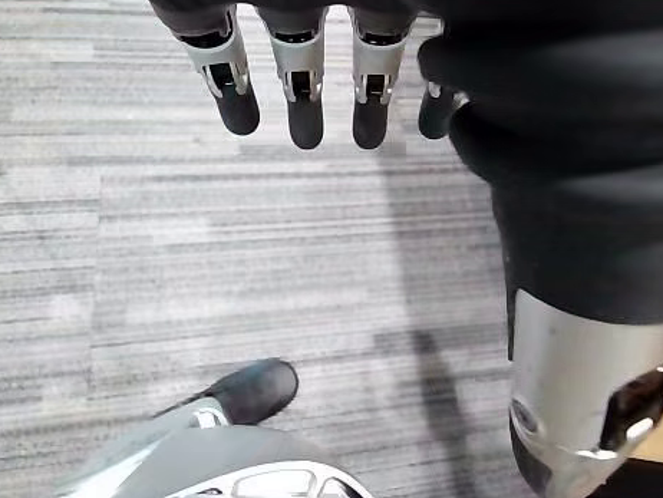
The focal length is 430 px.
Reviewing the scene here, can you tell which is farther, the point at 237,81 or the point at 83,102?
the point at 83,102

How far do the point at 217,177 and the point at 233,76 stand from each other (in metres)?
0.531

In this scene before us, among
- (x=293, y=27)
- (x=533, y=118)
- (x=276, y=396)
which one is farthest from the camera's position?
(x=276, y=396)

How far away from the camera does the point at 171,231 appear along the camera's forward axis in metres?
0.614

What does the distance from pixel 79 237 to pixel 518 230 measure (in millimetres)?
652

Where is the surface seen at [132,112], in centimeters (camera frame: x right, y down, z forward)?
(-29.5, -20.4, 66.4)

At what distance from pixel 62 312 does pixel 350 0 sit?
2.020 feet

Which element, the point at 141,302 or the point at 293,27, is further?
the point at 141,302

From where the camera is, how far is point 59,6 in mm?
713

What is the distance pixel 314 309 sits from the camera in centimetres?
59.1

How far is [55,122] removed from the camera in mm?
646

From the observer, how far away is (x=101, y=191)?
624mm

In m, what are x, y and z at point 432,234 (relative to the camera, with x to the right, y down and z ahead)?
(0.153, -0.022, 0.643)

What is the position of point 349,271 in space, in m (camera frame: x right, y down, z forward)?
(0.027, 0.032, 0.613)

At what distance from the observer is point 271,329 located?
57.8 centimetres

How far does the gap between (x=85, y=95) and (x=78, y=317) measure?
13.05 inches

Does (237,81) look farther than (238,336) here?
No

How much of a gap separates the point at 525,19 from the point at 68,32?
84.5cm

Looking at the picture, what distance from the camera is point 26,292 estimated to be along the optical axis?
57.3 cm

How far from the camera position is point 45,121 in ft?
2.117

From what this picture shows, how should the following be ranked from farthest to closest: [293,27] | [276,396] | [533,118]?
[276,396] → [293,27] → [533,118]

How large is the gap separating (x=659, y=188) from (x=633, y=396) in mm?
43

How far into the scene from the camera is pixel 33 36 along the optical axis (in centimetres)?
68.4
